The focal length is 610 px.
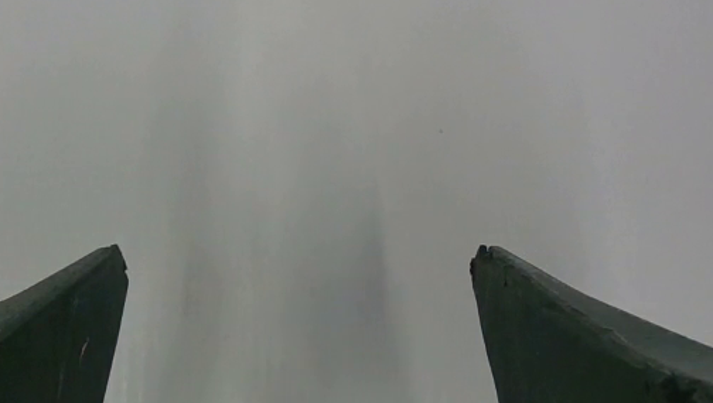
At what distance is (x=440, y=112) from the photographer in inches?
9.48

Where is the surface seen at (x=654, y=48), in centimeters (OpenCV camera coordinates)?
(13.0, -6.7, 27.8)

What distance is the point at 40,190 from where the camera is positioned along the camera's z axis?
193mm

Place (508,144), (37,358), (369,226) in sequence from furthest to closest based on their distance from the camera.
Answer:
(508,144)
(369,226)
(37,358)

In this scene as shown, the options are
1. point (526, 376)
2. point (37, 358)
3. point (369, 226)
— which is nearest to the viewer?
point (37, 358)

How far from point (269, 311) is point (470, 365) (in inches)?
2.93

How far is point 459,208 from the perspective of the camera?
0.23 metres

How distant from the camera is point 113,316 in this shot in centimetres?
13.6

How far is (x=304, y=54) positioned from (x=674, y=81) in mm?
164

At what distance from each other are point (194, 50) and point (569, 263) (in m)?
0.16

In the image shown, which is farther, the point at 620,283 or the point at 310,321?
the point at 620,283

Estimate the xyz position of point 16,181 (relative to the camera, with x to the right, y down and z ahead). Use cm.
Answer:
(-11.2, -0.6, 19.1)

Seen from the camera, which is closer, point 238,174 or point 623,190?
point 238,174

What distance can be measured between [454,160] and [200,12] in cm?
11.1

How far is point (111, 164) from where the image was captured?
7.91 inches

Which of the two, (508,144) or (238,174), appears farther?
(508,144)

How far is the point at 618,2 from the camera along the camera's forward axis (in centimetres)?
27.8

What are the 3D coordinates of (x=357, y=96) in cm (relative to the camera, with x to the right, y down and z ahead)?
(0.0, -4.0, 23.2)

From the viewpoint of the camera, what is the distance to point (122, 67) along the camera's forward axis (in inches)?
8.23

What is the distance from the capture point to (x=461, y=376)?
0.722ft

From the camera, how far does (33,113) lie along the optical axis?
197mm

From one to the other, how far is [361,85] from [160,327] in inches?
4.50

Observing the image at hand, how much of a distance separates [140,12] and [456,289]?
6.02 inches
